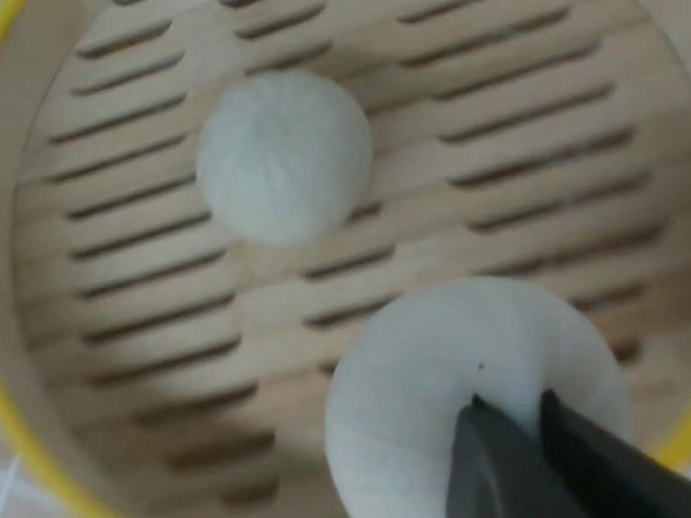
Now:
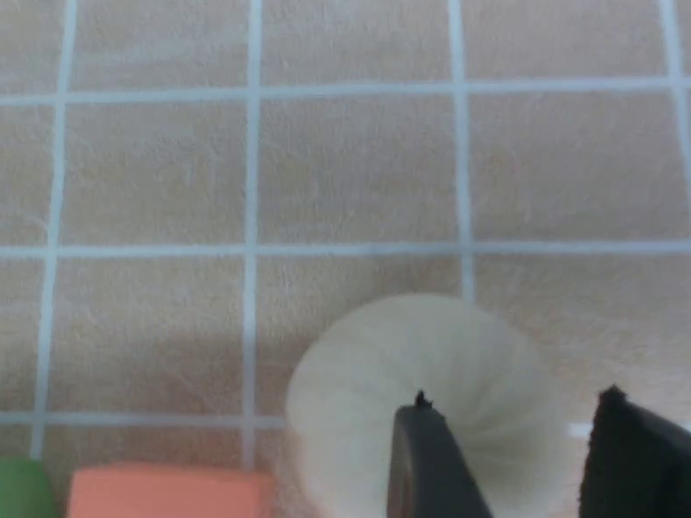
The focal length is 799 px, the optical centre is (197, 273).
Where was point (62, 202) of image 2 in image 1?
out of view
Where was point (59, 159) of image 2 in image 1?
out of view
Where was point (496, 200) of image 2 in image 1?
out of view
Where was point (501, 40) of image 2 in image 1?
out of view
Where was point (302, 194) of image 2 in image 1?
out of view
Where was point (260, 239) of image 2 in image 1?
out of view
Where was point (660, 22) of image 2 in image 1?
out of view
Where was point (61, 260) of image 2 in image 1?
out of view
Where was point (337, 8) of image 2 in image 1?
out of view
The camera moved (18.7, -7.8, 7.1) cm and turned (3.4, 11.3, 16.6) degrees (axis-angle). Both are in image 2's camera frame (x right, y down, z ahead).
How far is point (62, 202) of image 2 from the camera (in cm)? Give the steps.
Same point in image 1: out of view, so can't triangulate
Depth ≈ 20.3 cm
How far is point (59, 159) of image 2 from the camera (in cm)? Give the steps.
Same point in image 1: out of view, so can't triangulate
Depth ≈ 20.7 cm
